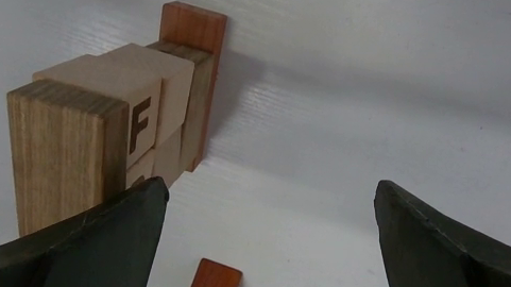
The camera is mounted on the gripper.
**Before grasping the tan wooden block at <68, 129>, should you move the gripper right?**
No.

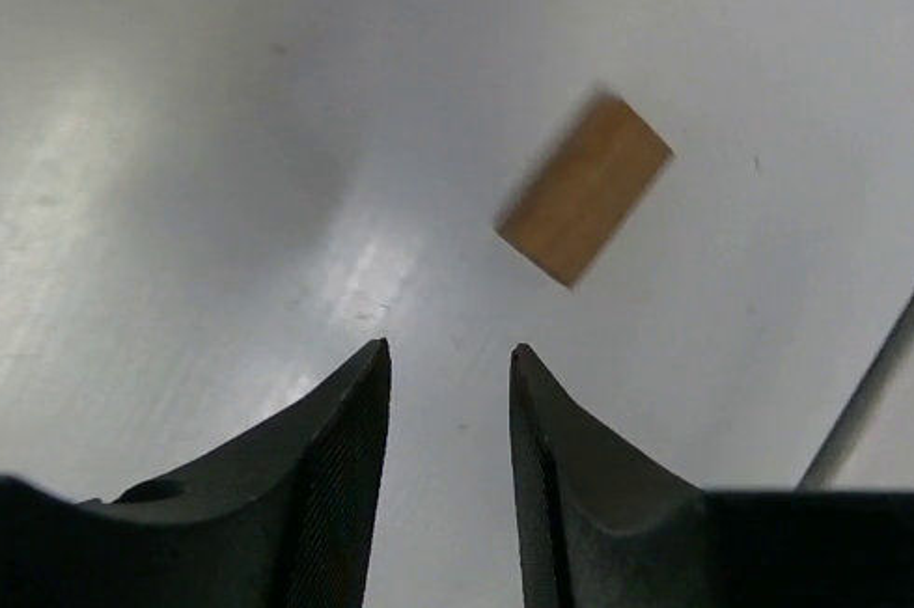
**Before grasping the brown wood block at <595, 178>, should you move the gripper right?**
Yes.

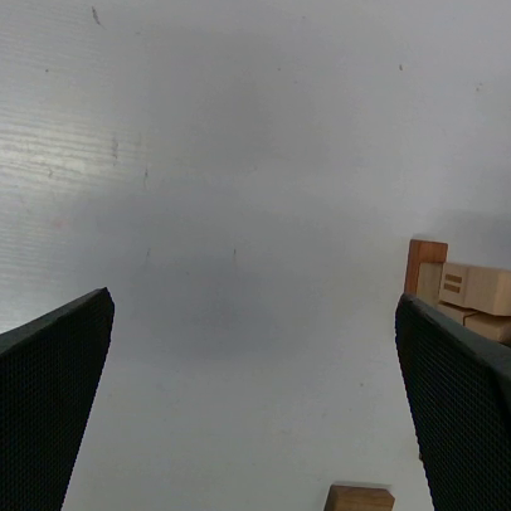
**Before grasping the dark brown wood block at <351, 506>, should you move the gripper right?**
Yes.

